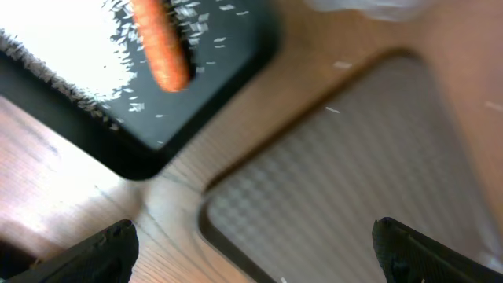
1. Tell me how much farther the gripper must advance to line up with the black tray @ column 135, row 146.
Looks like 15.5 centimetres.
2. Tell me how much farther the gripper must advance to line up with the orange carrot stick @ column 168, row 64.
Looks like 14.5 centimetres.
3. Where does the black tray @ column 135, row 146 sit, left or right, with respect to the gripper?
Should be left.
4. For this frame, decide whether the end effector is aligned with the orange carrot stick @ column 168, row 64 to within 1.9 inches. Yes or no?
No.
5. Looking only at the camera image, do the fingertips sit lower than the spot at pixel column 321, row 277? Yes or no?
No.
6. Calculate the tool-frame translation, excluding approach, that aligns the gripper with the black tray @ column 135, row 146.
The in-plane displacement from the gripper axis to the black tray @ column 135, row 146 amounts to 11.7 centimetres to the left and 4.3 centimetres down.
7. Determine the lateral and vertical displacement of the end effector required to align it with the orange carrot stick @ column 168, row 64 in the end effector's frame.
Move 6.9 centimetres to the left and 3.8 centimetres up.
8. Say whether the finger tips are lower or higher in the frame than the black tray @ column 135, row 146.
In the frame, the finger tips appear lower than the black tray @ column 135, row 146.
